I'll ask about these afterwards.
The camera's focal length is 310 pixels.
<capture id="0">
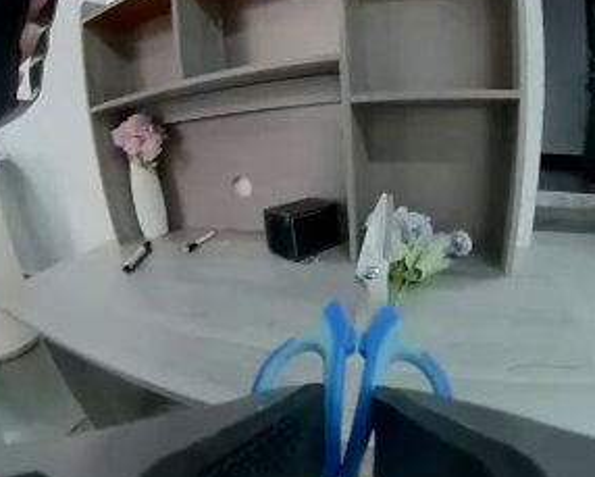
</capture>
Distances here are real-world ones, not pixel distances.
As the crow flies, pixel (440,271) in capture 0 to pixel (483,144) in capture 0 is 246 millimeters.
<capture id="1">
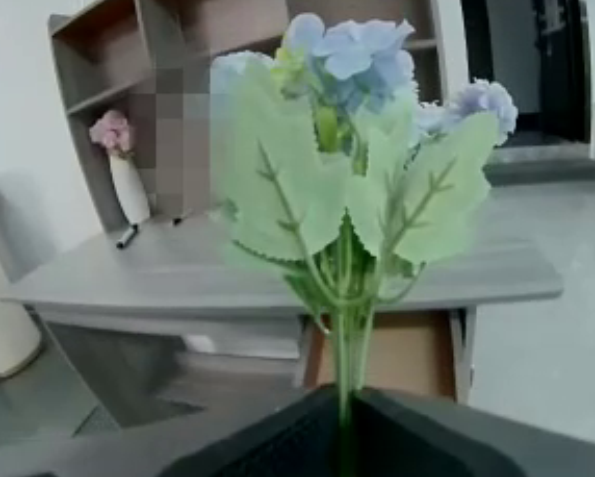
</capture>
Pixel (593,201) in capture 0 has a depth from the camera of 2334 millimeters.
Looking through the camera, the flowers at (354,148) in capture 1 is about 108 millimeters away.
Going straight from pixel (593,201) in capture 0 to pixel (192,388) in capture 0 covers 3726 millimeters.
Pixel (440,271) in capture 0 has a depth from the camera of 465 millimeters.
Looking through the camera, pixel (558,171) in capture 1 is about 2374 millimeters away.
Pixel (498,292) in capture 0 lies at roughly 384 millimeters from the camera.
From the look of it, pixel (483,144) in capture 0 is 484 millimeters from the camera.
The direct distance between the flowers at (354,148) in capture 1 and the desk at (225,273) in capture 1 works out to 350 millimeters.
